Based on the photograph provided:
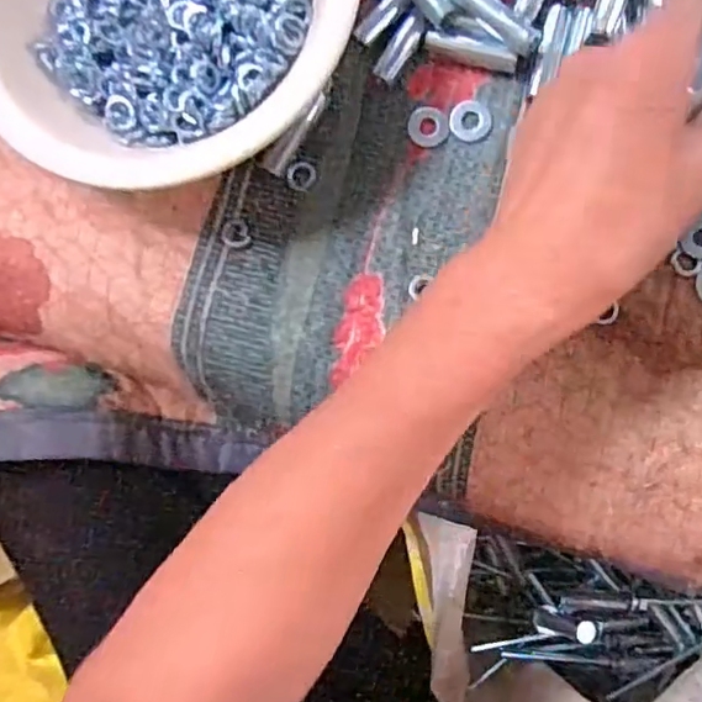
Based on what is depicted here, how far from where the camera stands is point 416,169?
32.1cm

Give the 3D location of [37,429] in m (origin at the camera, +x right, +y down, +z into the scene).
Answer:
(-0.146, 0.039, 0.359)

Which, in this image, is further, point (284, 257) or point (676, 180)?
point (284, 257)

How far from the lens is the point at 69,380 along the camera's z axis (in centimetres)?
37.4

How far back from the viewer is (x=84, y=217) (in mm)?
340

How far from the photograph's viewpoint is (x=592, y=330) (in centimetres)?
29.1

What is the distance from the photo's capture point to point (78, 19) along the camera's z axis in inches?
13.00

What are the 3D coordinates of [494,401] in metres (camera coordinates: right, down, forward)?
(0.062, 0.022, 0.293)

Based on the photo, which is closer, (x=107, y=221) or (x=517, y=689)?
(x=107, y=221)

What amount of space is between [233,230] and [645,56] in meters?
0.186

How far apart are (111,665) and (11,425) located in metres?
0.142

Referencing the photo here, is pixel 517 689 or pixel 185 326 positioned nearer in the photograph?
pixel 185 326

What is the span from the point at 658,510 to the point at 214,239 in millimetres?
228

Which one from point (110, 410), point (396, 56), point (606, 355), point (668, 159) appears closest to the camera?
point (668, 159)

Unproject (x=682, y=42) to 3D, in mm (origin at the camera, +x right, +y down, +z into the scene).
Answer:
(108, -100, 220)

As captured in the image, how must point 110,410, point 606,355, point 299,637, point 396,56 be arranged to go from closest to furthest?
point 299,637 → point 606,355 → point 396,56 → point 110,410

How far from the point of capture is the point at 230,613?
0.835ft

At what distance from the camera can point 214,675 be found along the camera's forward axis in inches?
9.75

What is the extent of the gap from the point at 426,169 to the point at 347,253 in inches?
2.04

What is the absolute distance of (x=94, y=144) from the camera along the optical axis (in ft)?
1.043

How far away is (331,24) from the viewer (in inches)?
11.33

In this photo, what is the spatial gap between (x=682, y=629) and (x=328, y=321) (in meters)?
0.338

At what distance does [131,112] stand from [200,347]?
0.101 m
